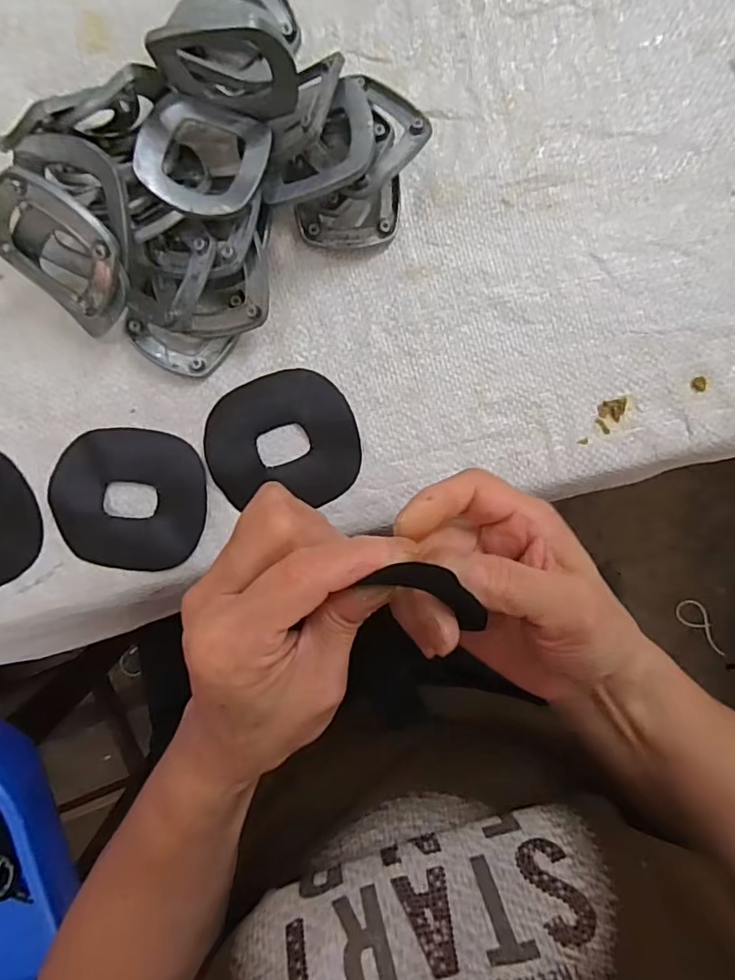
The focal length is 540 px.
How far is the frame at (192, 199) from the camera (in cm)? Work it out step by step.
Opposite edges: (137, 137), (261, 181)
Real size ≈ 6.3 cm
Size in pixels = √((261 − 137)² + (181 − 137)²) = 132 px
Depth = focal length × real size ÷ size in pixels = 540 × 6.3 ÷ 132 = 25.8 cm
